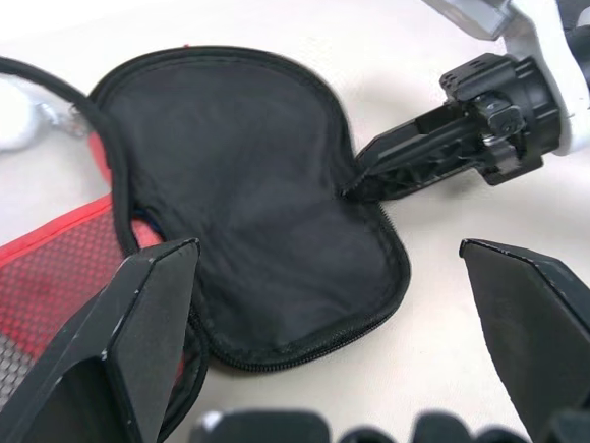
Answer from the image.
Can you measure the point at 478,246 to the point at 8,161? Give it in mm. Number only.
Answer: 275
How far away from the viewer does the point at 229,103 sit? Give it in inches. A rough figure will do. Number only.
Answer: 10
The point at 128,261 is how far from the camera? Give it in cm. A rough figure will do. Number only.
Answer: 8
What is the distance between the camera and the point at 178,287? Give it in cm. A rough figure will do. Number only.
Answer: 9
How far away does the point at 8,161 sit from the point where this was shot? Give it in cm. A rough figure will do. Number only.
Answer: 25
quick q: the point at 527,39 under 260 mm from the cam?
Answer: yes
